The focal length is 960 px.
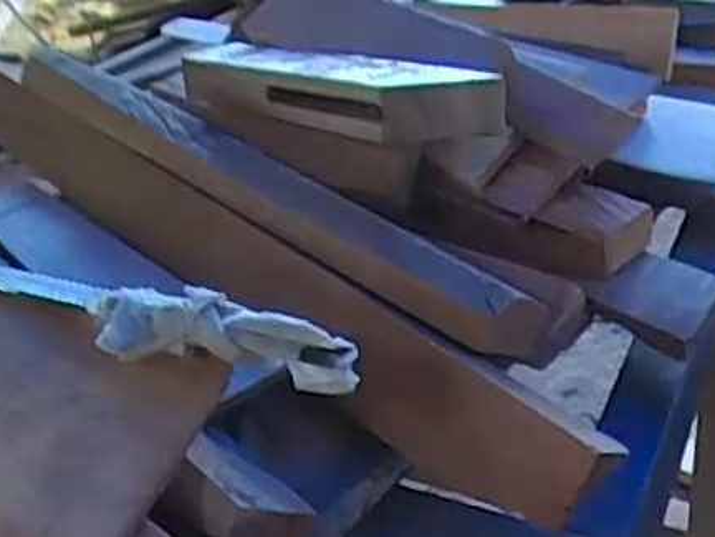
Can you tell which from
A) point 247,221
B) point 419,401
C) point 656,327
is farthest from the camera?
point 247,221

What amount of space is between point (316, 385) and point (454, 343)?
0.086 meters

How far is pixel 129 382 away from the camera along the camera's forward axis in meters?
0.424

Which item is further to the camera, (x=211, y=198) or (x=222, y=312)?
(x=211, y=198)

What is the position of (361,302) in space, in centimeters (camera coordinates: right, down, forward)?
(0.2, 1.7, 48.0)

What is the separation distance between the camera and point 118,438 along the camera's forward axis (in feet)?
1.319

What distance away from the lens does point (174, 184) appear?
0.603m

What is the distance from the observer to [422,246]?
1.654 feet

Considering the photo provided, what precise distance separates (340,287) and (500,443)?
0.127m

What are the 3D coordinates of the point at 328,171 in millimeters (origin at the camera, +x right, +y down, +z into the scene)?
(-18, -62, 612)

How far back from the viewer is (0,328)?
48.0 centimetres

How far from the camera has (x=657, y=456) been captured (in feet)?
1.531

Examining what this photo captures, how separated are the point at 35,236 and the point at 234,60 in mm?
187

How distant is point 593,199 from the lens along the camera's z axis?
0.553 metres

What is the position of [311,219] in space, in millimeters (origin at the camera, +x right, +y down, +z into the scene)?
(-25, -27, 537)

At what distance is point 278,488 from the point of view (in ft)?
1.387

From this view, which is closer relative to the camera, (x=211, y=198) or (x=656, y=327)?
(x=656, y=327)

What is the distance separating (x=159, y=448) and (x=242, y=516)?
44 mm

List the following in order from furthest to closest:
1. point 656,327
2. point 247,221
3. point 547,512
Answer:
point 247,221, point 656,327, point 547,512

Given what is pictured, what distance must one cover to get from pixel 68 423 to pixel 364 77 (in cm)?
27.2

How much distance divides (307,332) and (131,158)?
291mm

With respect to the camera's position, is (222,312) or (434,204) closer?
(222,312)

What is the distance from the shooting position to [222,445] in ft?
1.457
